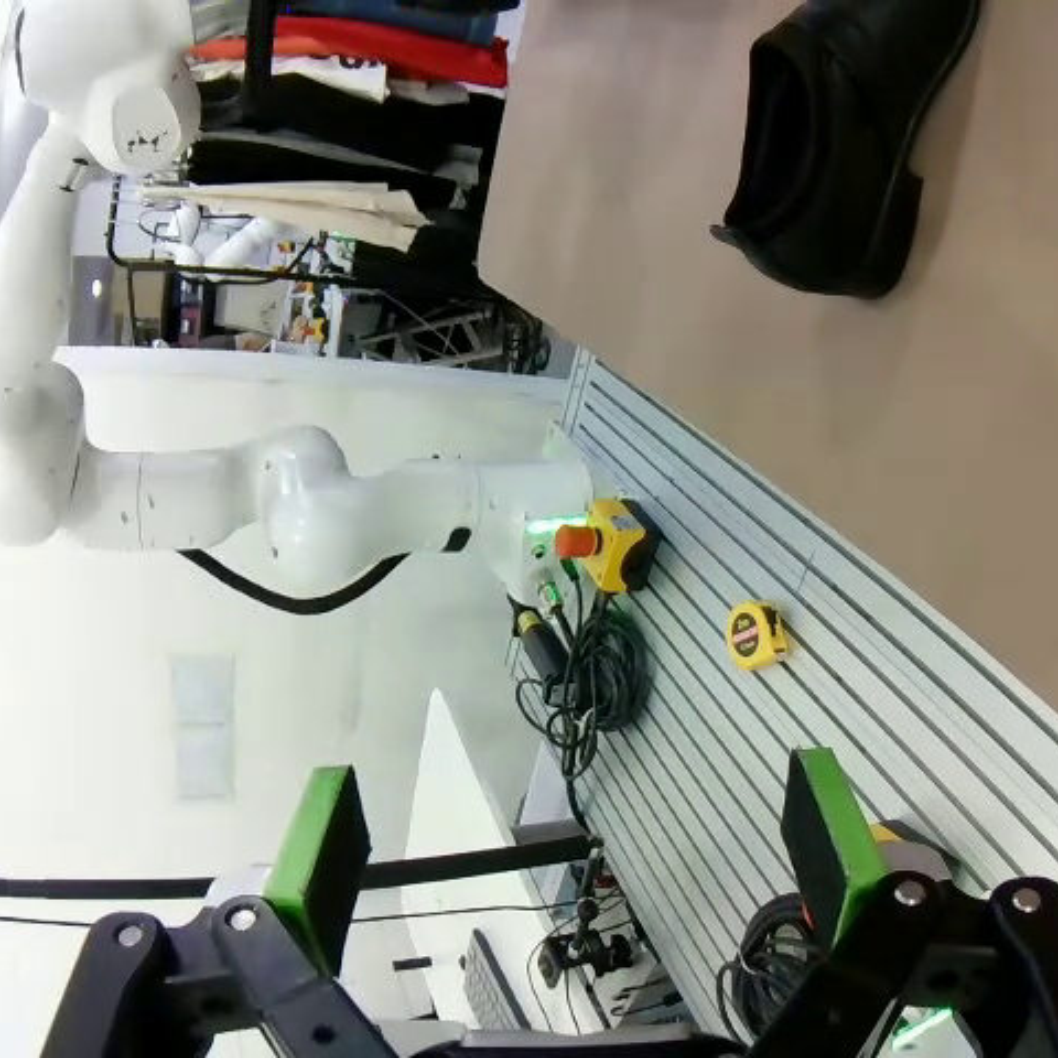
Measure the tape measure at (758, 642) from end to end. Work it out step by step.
True span ≈ 5.9 cm
Endpoints: (745, 602), (766, 665)
Apparent span = sqrt((766 - 745)^2 + (665 - 602)^2) = 66 px
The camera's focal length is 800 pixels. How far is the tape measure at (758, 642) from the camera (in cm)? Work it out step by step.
Distance from the camera = focal length * true span / apparent span = 800 * 5.9 / 66 = 71.5 cm
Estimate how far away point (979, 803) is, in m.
0.48
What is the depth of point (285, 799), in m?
2.32
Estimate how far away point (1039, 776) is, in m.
0.43
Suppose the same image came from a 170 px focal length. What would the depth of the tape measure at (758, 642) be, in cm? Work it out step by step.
Distance from the camera = focal length * true span / apparent span = 170 * 5.9 / 66 = 15.2 cm
